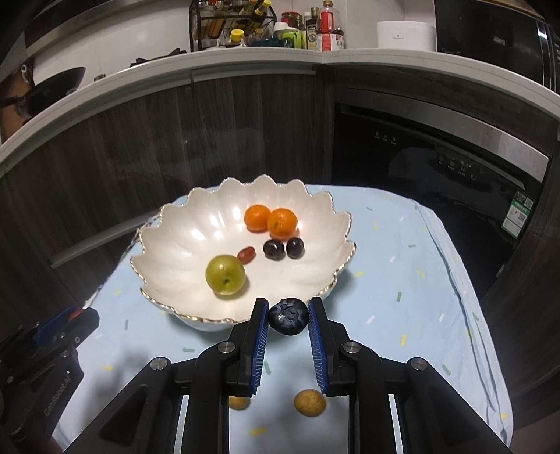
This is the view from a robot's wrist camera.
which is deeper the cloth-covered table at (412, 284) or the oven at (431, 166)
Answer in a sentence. Of the cloth-covered table at (412, 284) and the oven at (431, 166), the one sitting further away is the oven.
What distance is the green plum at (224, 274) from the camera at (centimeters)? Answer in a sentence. Looking through the camera, the green plum at (224, 274) is about 24.5 centimeters away.
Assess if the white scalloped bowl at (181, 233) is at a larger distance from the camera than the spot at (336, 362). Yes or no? Yes.
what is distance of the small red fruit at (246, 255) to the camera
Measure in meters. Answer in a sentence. The small red fruit at (246, 255) appears at a camera distance of 0.307 meters.
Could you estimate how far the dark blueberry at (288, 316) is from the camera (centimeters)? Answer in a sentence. The dark blueberry at (288, 316) has a depth from the camera of 10.9 centimeters.
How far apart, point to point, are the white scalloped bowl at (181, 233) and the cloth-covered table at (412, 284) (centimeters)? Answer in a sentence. A straight line from the white scalloped bowl at (181, 233) to the cloth-covered table at (412, 284) would be 35.2 centimeters long.
